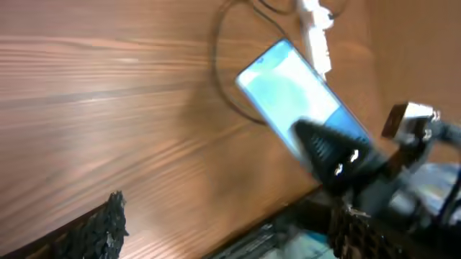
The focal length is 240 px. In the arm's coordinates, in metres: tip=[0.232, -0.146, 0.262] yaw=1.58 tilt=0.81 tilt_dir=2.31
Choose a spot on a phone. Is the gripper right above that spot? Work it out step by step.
Phone: at (289, 93)
Where the gripper would land: (102, 161)
Error right in the picture ≈ 0.155 m
Error up in the picture ≈ 0.085 m
Picture right, in the arm's axes = (cos(yaw), sin(yaw)) = (cos(1.58), sin(1.58)) = (-0.009, 1.000)
Picture up, in the arm's axes = (-sin(yaw), cos(yaw)) = (-1.000, -0.009)
Move = error right × picture right + error up × picture up = 0.155 × (-0.009, 1.000) + 0.085 × (-1.000, -0.009) = (-0.086, 0.154) m
New position = tip + move = (0.232, -0.146) + (-0.086, 0.154) = (0.146, 0.008) m
Distance to move = √((-0.086)² + 0.154²) = 0.176 m
Lined up (within 0.02 m)? 0.176 ≥ 0.02, so no
